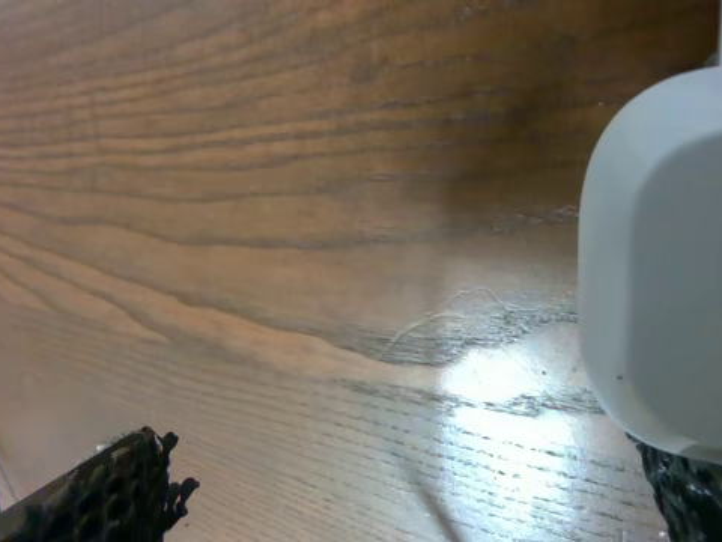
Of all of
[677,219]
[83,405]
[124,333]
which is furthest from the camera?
[83,405]

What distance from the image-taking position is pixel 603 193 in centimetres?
6.1

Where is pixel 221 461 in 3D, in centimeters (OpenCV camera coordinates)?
(-6.3, 8.6, 22.5)

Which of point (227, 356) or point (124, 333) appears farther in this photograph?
point (124, 333)

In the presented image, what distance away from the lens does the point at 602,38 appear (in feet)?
0.34

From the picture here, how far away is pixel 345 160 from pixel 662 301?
0.11 m

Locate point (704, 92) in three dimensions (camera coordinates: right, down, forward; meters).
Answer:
(0.040, -0.021, 0.053)

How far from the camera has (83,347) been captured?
27.3 cm

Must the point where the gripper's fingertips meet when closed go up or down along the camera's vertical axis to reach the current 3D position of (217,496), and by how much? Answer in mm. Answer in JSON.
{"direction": "down", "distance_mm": 72}

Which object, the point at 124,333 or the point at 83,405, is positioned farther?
the point at 83,405

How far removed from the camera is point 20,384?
33.7 cm

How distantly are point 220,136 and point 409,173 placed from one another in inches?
3.04

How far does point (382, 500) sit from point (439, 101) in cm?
13.6

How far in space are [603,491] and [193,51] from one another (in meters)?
0.19

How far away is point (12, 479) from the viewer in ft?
1.30

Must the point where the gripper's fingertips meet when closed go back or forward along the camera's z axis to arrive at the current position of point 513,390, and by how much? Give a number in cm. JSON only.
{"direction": "forward", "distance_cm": 4.0}

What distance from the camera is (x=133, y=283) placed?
230 millimetres

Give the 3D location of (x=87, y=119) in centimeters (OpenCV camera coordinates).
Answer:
(-11.9, -6.6, 21.9)

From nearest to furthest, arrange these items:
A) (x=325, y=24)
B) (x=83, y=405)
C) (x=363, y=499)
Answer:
(x=325, y=24) < (x=363, y=499) < (x=83, y=405)

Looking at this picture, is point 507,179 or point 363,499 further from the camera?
point 363,499

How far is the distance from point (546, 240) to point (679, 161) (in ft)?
0.22

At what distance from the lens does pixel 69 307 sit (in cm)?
27.0

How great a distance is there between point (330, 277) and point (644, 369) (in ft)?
0.37

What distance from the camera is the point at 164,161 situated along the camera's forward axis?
0.20m

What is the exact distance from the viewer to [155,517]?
0.297 feet

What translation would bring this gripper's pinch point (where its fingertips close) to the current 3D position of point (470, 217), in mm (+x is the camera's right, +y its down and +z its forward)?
(24, -49, 36)

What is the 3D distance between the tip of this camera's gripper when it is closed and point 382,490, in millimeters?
89
